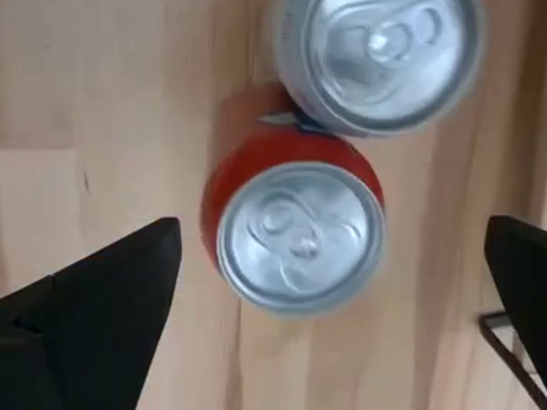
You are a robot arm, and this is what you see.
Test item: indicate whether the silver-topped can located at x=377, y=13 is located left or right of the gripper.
right
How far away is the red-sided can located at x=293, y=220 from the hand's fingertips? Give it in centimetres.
4.0
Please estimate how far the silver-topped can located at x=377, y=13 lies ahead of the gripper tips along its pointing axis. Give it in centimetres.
4.3
